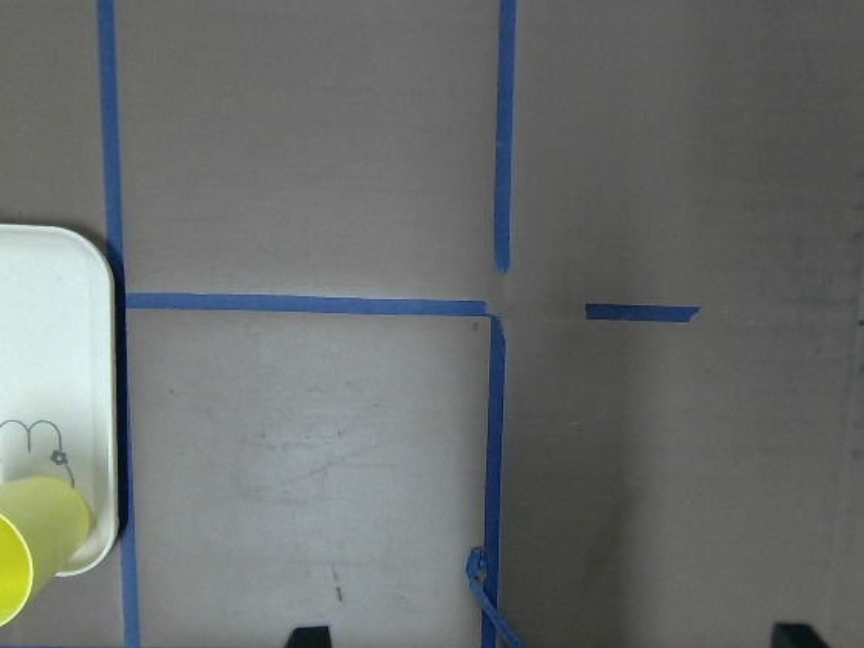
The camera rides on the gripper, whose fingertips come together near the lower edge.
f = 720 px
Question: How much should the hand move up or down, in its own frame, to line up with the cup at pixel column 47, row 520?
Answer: 54 millimetres down

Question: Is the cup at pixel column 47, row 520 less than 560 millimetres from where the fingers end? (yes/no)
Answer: Yes

